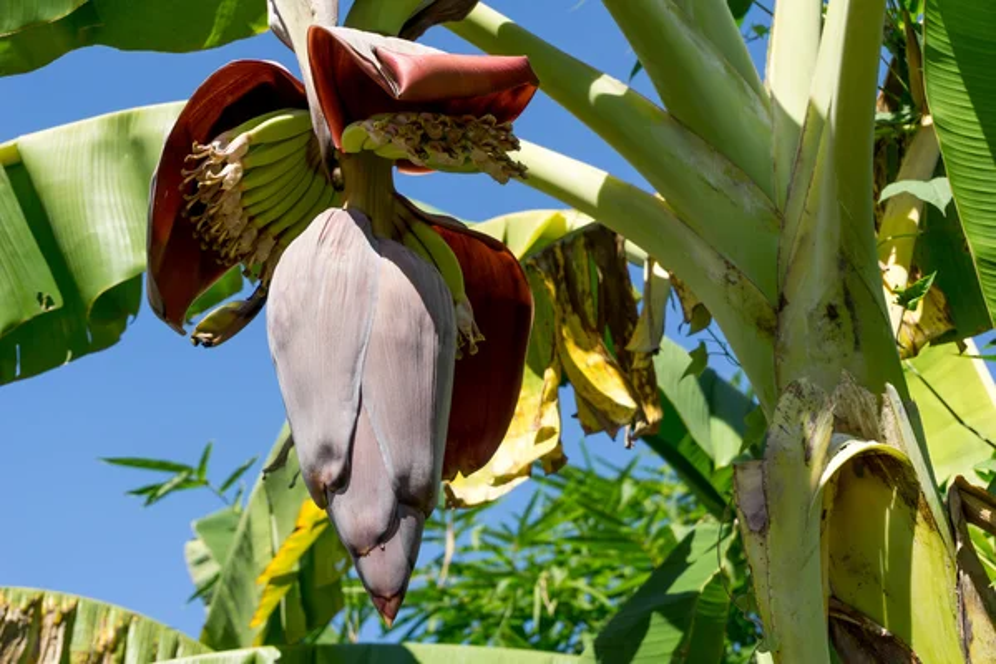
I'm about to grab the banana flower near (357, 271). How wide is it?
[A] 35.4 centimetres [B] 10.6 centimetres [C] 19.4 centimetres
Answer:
C
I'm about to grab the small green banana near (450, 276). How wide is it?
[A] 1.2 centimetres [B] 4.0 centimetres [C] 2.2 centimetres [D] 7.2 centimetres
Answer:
A
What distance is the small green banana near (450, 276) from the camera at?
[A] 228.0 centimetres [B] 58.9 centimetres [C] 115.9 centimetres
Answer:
C
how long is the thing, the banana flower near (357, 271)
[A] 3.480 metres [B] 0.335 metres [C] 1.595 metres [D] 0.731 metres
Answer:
B
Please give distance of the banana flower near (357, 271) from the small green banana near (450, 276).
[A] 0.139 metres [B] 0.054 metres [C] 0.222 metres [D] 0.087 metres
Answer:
A
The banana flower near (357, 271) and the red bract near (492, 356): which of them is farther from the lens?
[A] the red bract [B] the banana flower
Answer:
A
